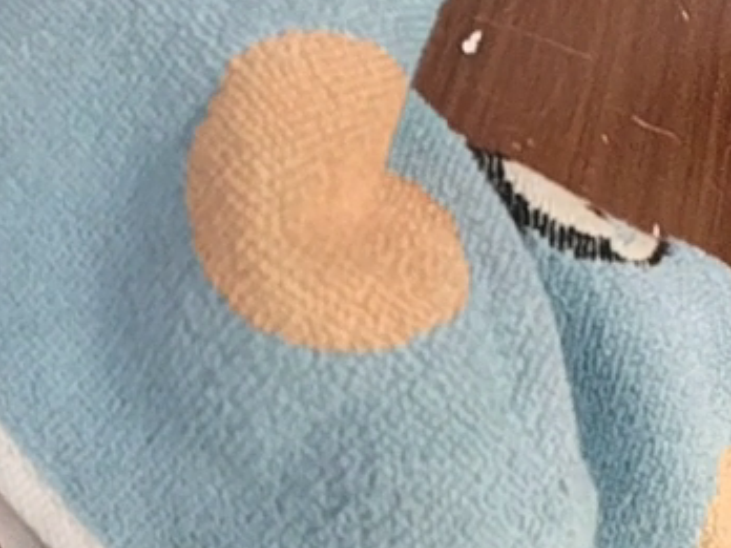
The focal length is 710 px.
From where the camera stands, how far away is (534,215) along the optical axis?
4.87 inches

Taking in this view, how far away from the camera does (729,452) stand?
4.69 inches

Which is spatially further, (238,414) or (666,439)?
(666,439)

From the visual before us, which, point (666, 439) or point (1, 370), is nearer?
point (1, 370)

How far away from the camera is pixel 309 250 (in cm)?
9.1

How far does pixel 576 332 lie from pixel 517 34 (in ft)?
0.282

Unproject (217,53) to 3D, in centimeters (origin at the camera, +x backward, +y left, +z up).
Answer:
(-9.5, 2.0, 3.1)

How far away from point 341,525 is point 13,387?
0.158 ft

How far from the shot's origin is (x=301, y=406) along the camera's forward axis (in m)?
0.088

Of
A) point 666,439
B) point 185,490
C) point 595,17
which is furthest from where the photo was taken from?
point 595,17

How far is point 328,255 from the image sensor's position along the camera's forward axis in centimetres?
9.3

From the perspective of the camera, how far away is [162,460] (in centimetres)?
8.7

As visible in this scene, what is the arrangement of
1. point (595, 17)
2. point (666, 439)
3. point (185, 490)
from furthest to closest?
point (595, 17), point (666, 439), point (185, 490)

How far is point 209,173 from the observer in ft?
0.299

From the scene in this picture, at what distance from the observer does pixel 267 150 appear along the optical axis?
91mm

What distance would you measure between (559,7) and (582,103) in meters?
0.031

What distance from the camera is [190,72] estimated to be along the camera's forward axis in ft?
0.310

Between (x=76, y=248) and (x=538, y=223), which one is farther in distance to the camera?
(x=538, y=223)

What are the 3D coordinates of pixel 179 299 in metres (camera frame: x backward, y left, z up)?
(-0.090, 0.024, -0.003)

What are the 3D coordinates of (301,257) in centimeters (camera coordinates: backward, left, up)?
(-9.1, 0.8, 0.2)

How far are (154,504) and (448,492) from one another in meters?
0.038

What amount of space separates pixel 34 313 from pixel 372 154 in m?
0.052

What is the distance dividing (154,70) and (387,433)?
59 mm
